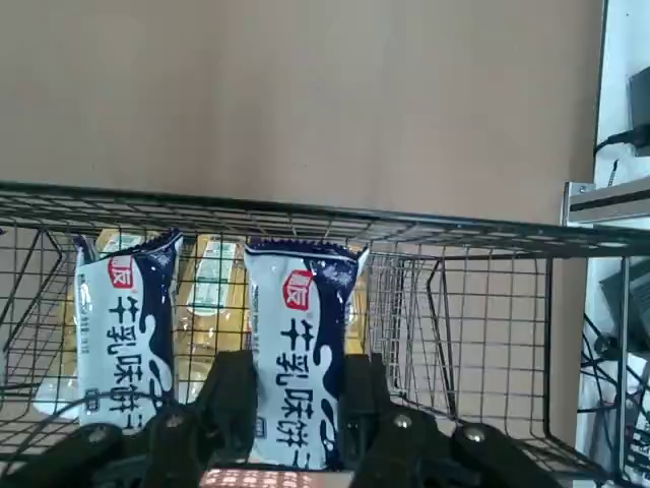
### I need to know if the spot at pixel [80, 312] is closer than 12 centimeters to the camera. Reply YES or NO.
NO.

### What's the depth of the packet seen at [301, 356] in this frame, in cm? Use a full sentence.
The estimated depth of the packet seen at [301, 356] from the camera is 11.8 centimeters.

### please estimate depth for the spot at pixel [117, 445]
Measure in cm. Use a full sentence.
The camera's distance to the spot at pixel [117, 445] comes out to 8.8 centimeters.

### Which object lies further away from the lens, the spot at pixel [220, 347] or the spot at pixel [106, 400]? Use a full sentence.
Of the spot at pixel [220, 347] and the spot at pixel [106, 400], the camera is farther from the spot at pixel [220, 347].

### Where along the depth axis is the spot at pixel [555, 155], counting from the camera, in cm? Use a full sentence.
The depth of the spot at pixel [555, 155] is 57.3 centimeters.

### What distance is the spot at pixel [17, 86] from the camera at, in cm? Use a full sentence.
The picture puts the spot at pixel [17, 86] at a depth of 53.5 centimeters.

